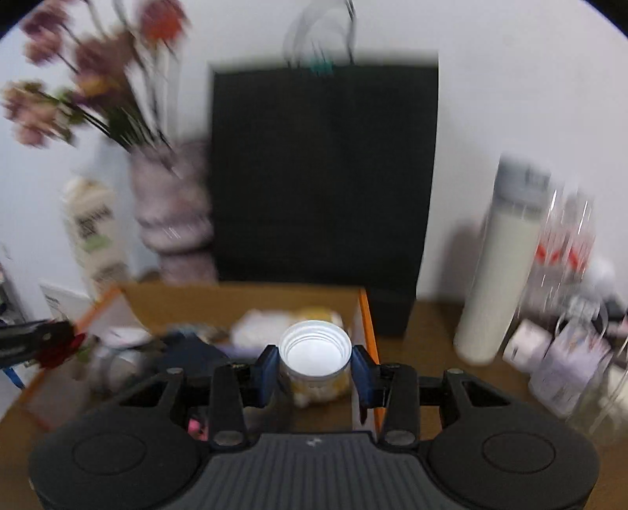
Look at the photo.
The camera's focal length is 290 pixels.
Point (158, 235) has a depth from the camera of 35.5 centimeters.
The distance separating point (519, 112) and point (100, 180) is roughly 78.2 centimeters.
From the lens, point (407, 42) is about 27.3 centimeters away.
